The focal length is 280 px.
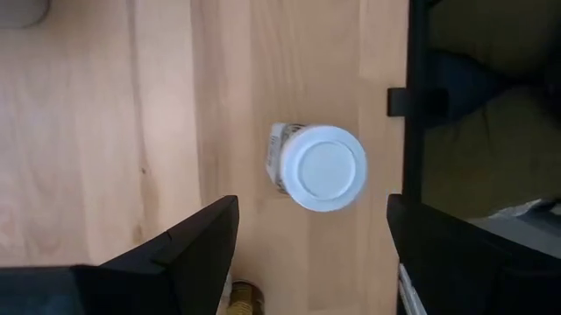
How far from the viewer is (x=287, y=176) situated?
14.1 centimetres

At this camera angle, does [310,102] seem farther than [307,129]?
Yes

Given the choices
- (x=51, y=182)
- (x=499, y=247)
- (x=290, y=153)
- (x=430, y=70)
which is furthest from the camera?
(x=430, y=70)

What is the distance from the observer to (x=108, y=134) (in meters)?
0.223

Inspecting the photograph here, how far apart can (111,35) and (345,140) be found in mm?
196

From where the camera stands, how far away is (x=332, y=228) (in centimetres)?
26.1

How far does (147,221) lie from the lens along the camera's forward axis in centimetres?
23.7

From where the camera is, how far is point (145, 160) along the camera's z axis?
23.0cm

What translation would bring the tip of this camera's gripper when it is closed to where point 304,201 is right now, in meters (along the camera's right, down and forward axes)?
(0.001, 0.002, 0.033)

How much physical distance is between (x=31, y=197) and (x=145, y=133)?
102mm

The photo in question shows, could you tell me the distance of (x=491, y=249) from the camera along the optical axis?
0.206ft

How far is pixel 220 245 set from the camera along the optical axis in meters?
0.090

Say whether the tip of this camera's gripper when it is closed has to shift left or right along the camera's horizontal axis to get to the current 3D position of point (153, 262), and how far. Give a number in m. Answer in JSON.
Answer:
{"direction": "left", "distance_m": 0.037}

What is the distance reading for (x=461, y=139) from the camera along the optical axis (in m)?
0.276

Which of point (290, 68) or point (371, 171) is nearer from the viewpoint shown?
point (290, 68)

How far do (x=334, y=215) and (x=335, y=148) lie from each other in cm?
13.0

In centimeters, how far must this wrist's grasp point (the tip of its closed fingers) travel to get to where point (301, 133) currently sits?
4.6

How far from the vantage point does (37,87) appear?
212mm

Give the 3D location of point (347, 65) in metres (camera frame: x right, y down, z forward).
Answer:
(0.055, -0.082, 0.243)

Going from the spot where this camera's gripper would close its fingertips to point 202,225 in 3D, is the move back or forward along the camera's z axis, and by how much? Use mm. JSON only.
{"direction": "back", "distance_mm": 31}

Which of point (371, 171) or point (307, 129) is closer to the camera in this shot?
point (307, 129)

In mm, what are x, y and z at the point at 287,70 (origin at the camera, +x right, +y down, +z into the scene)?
(4, -75, 236)

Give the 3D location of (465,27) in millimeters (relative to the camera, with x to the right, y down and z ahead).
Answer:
(173, -126, 266)

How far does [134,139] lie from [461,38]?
0.304m

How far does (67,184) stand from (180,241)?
0.214 meters

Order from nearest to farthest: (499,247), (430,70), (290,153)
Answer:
1. (499,247)
2. (290,153)
3. (430,70)

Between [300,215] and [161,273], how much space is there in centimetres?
20.4
